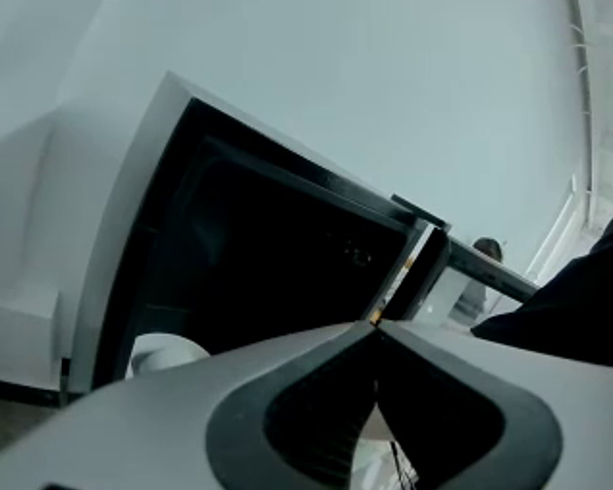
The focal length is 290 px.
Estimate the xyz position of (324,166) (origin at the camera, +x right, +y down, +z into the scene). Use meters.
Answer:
(0.017, -0.079, 0.290)

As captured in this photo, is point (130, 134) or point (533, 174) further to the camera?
point (533, 174)

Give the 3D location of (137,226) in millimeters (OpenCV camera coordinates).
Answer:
(-136, -10, 230)

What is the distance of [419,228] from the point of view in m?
0.43

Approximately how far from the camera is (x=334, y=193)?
1.022 feet

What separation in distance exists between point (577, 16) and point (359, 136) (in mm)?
1954

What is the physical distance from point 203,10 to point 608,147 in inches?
151.81

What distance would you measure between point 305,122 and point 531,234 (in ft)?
9.36

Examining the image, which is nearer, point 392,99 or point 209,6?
point 209,6

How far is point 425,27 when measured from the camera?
724mm

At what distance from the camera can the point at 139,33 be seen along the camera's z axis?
1.525 feet

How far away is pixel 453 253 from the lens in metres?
0.40

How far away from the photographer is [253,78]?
625 mm

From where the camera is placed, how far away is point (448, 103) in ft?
3.15

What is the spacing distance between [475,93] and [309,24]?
33.45 inches

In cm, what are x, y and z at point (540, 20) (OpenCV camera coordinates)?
(123.0, -116.7, 92.6)

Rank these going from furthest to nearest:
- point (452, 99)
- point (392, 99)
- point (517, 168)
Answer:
point (517, 168), point (452, 99), point (392, 99)

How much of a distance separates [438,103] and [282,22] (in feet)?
2.24

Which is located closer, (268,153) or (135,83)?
(268,153)

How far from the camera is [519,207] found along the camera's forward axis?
6.283ft

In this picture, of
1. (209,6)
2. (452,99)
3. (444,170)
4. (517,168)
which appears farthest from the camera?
(517,168)

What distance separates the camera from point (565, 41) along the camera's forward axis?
1128 mm

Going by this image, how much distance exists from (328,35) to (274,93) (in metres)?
0.21
